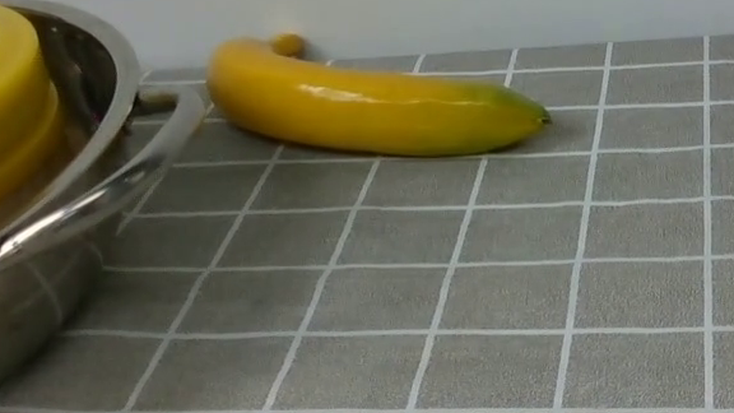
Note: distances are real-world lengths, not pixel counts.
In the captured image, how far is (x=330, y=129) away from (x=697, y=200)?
15.2 centimetres

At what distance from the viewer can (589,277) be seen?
384 mm

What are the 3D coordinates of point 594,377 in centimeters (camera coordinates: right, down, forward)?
(6.8, 5.2, 34.4)

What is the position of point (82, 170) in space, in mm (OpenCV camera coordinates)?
(-80, -10, 346)

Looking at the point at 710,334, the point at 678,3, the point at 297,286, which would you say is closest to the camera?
the point at 710,334

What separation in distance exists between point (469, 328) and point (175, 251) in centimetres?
12.8

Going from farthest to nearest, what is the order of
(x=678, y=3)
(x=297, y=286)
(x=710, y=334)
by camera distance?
1. (x=678, y=3)
2. (x=297, y=286)
3. (x=710, y=334)

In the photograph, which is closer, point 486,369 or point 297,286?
point 486,369

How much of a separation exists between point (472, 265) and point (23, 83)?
15.4 cm

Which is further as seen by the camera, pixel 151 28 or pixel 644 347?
pixel 151 28

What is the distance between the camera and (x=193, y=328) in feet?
1.33

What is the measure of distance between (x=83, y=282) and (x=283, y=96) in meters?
0.12

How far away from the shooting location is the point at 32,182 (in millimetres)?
369

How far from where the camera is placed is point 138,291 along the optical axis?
0.43 m

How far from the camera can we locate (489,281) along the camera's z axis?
0.39 m

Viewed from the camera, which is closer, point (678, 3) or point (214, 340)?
point (214, 340)

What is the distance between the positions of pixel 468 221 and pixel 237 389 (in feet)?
0.35

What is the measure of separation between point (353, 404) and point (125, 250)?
0.452 feet

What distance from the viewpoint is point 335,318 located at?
1.290 ft

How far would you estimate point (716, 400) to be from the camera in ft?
1.06

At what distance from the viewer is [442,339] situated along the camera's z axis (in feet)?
1.22

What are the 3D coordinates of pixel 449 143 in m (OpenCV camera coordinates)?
(0.032, -0.025, 0.460)

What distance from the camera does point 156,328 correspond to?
0.41 m
